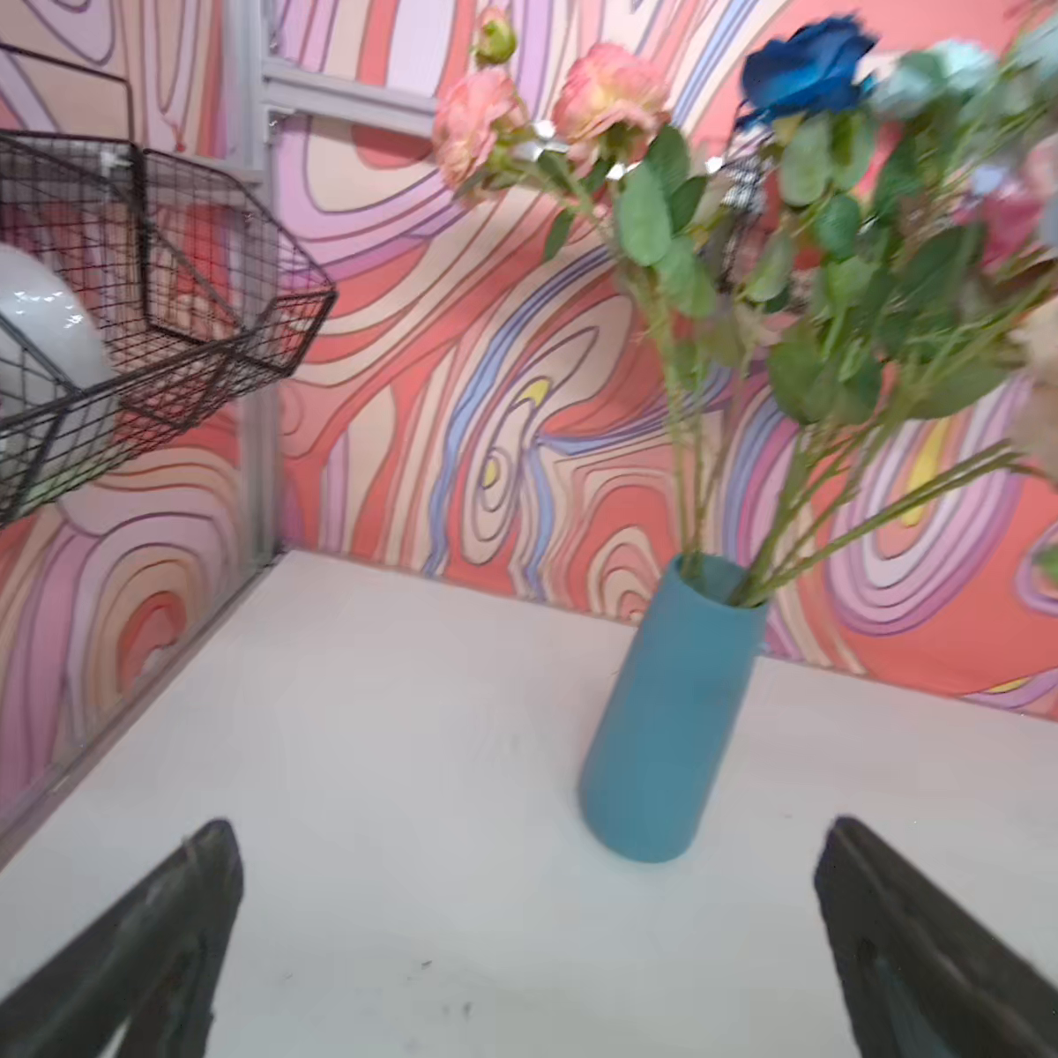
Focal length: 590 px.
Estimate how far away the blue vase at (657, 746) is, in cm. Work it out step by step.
Actual size ≈ 22.3 cm
Edges: (618, 854), (727, 558)
Size in pixels = √((727 - 618)² + (854 - 558)²) = 315 px
Distance = focal length × actual size / size in pixels = 590 × 22.3 / 315 = 41.8 cm
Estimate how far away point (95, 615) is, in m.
0.50
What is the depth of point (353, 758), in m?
0.48
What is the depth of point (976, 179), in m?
0.34
